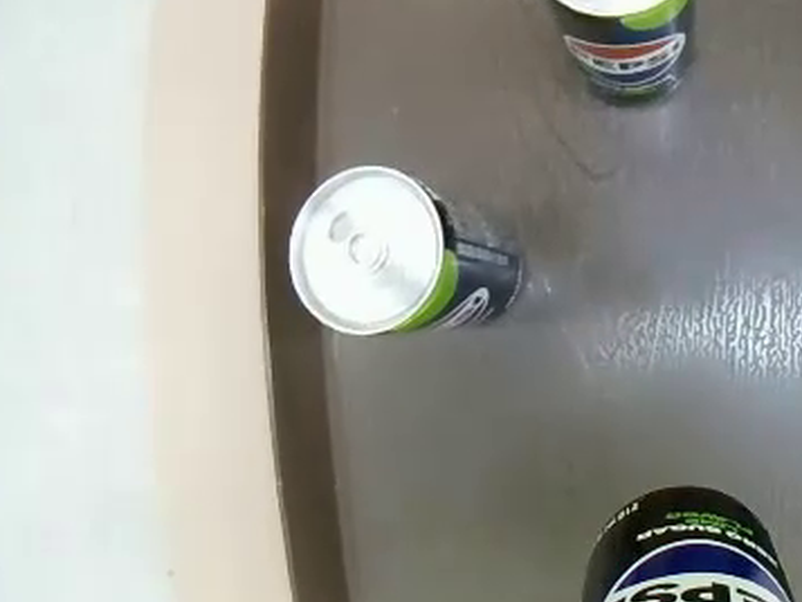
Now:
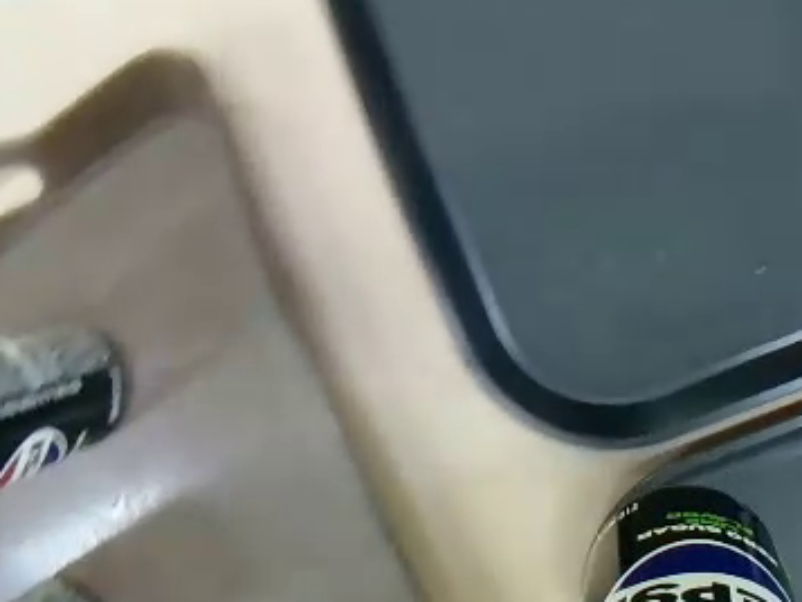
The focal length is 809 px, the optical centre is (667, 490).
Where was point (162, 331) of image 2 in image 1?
[734, 43]
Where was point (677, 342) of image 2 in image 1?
out of view
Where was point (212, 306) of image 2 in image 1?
[793, 47]
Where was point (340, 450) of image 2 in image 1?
out of view
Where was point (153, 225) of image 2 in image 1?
out of view
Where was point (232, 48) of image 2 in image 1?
out of view
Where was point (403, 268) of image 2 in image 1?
out of view
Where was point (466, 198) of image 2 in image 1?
out of view
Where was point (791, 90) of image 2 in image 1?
out of view
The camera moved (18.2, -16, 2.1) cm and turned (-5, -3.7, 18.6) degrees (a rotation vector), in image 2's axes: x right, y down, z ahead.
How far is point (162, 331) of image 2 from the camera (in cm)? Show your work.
Same point in image 1: (734, 43)
Lens distortion: too large to triangulate
Depth by eye ≈ 27.7 cm
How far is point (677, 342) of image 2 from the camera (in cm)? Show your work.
Same point in image 1: out of view, so can't triangulate
Depth by eye ≈ 28.7 cm
